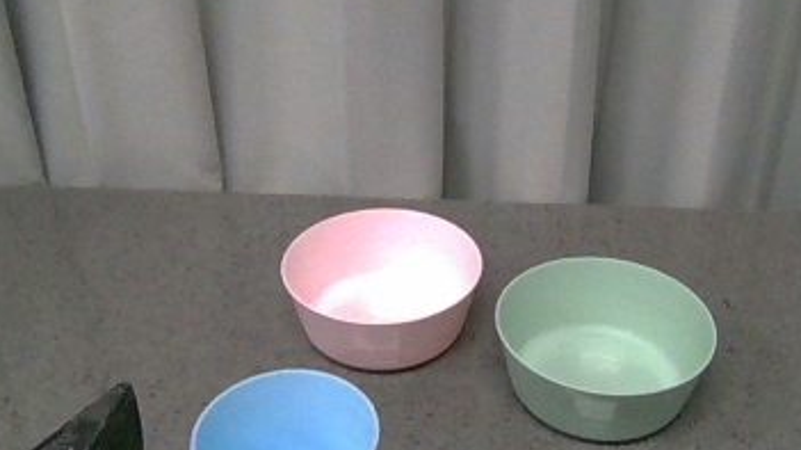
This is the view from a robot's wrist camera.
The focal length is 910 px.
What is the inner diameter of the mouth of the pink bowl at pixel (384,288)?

12 cm.

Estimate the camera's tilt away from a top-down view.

58°.

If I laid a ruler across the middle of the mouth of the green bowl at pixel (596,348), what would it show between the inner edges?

11 cm.

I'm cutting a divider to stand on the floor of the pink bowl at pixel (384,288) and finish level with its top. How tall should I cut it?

4 cm.

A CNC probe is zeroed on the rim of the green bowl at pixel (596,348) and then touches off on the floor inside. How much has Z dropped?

4 cm.

